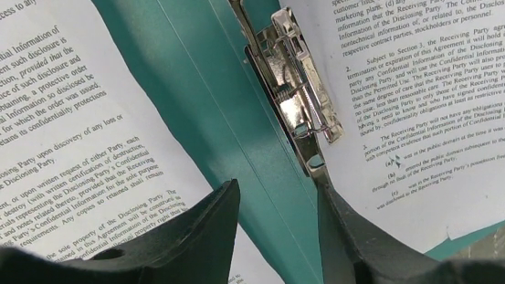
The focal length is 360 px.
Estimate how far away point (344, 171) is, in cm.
21.5
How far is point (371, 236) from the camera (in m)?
0.09
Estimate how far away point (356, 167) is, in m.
0.22
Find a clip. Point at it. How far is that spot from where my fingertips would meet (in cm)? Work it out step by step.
Where the fingertips would meet: at (276, 191), depth: about 14.9 cm
Clip: at (277, 50), depth: about 16.9 cm
Ahead = object depth - fingertip depth = 16.9 - 14.9 = 2.0 cm
Right of the fingertips: about -0.1 cm
Down from the fingertips: about -6.4 cm
Total distance = sqrt(ahead^2 + right^2 + down^2) = sqrt(2.0^2 + (-0.1)^2 + (-6.4)^2) = 6.7 cm
